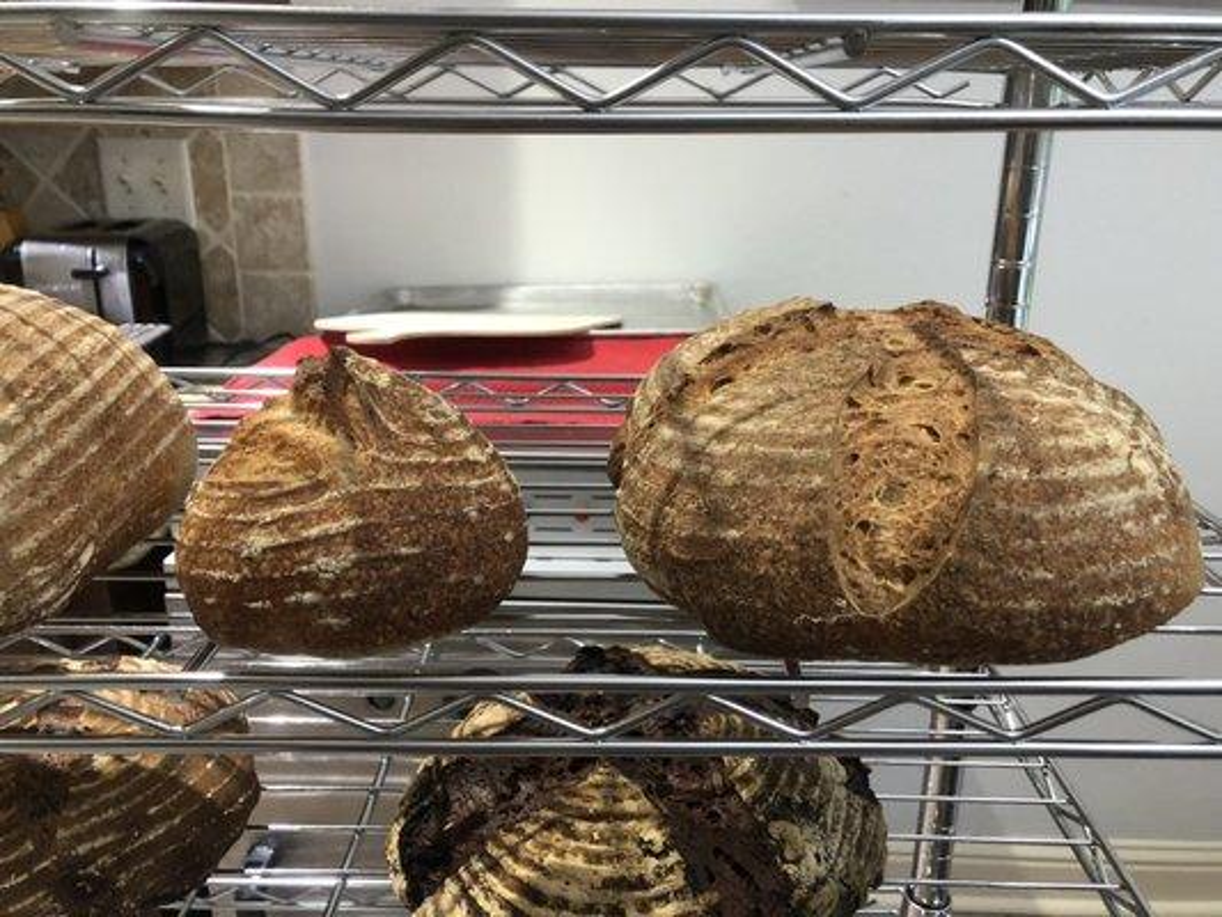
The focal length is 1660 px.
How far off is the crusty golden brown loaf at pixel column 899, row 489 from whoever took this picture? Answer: 73.9 centimetres
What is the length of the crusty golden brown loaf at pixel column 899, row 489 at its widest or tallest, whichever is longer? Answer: 26.3 centimetres
